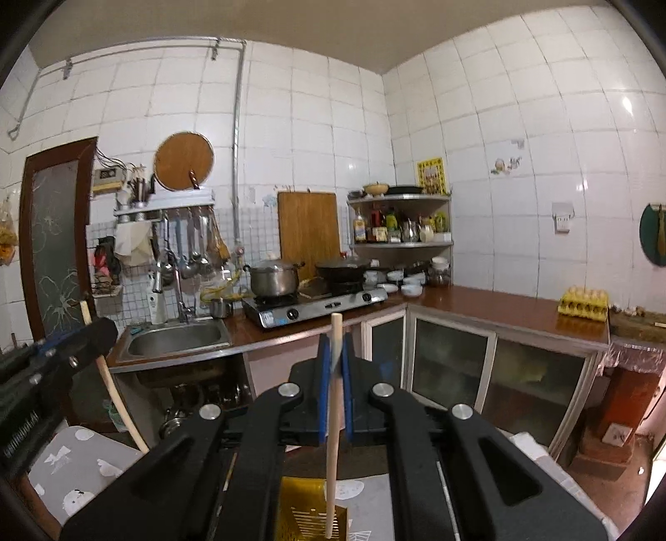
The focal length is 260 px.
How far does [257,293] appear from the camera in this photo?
3.944 ft

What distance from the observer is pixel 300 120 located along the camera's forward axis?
1569mm

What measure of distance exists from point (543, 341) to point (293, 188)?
1.62m

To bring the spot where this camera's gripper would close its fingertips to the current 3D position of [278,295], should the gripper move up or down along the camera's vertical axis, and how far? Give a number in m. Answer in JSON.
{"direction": "down", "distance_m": 0.070}

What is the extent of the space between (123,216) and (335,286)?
48.91 inches

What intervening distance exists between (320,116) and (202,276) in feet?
4.55

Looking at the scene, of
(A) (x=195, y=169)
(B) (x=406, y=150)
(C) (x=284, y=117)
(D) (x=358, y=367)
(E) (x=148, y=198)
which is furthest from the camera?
(B) (x=406, y=150)

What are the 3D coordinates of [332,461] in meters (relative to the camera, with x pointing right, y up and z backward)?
(-0.001, -0.097, -0.107)

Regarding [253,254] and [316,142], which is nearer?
[253,254]

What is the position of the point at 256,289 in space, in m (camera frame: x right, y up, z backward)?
(-0.374, -0.076, -1.203)

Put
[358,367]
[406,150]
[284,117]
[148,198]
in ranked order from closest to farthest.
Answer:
[358,367] < [148,198] < [284,117] < [406,150]

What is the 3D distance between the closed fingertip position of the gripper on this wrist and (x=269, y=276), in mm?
1086

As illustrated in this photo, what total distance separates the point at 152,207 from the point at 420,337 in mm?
1634

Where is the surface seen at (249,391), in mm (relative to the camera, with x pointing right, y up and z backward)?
(-371, -519, -1001)

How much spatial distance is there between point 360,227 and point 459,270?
2.600 feet

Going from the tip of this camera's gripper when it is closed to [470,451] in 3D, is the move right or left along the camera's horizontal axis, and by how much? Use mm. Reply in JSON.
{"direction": "right", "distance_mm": 33}

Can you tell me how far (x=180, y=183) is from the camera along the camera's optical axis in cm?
119.8

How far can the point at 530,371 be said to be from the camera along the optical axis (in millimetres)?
836

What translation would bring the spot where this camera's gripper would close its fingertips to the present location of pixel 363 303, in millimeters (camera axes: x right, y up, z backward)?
(153, -119, -1195)

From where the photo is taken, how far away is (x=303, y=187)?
64.46 inches

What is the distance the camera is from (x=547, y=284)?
3.715ft

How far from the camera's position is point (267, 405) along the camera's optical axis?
2.74 inches

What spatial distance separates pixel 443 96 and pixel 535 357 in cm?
184.6

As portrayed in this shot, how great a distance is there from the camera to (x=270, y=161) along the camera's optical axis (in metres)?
1.50

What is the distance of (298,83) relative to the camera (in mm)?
1519

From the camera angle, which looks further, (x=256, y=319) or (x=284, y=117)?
(x=284, y=117)

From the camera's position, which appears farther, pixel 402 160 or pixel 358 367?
pixel 402 160
